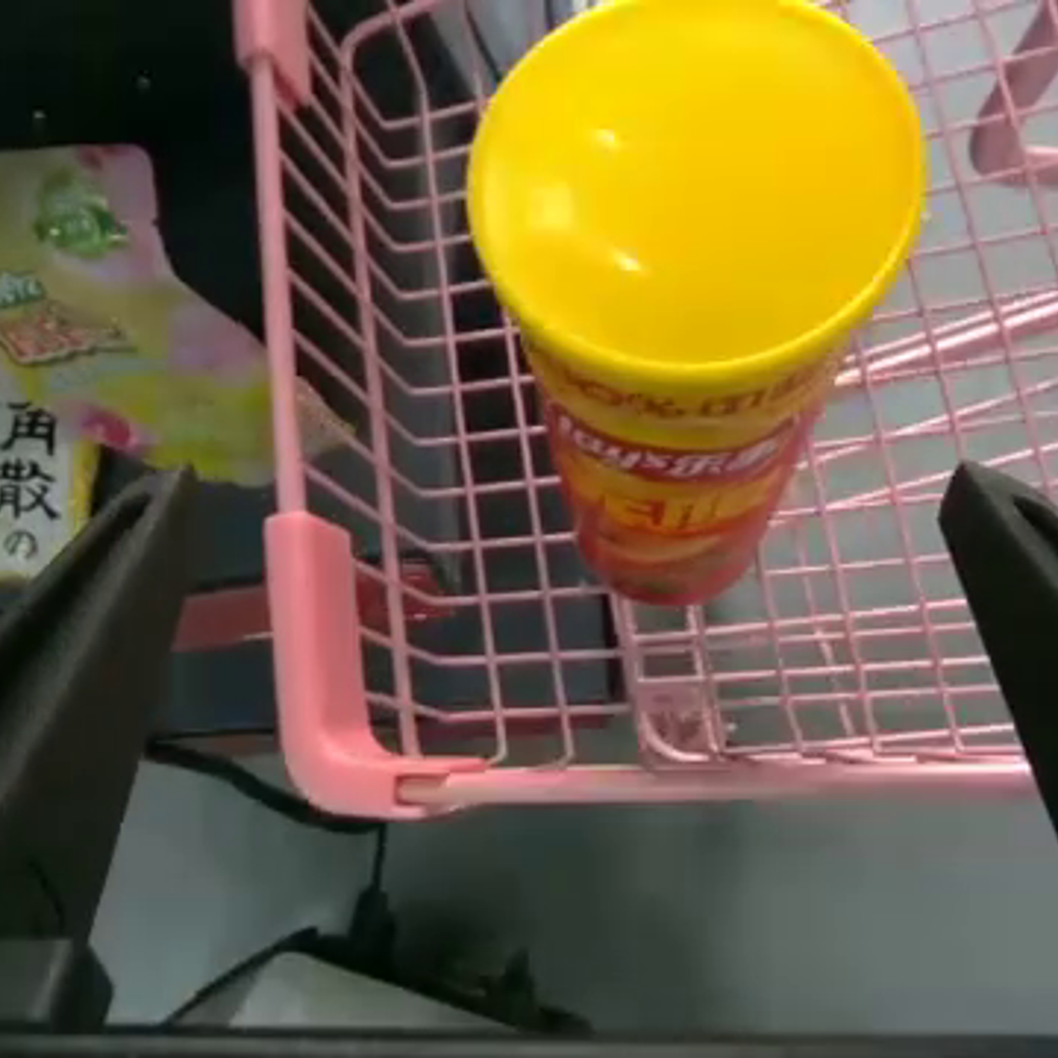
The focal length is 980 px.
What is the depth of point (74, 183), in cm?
35.1
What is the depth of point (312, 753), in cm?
24.1
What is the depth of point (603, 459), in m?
0.201
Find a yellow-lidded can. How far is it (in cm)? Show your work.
Pixel: (695, 151)
Endpoints: (471, 172), (840, 362)
Apparent size = √((840 - 471)² + (362 - 172)²) = 415 px
True size ≈ 6.7 cm
Depth = focal length × true size / apparent size = 980 × 6.7 / 415 = 15.8 cm
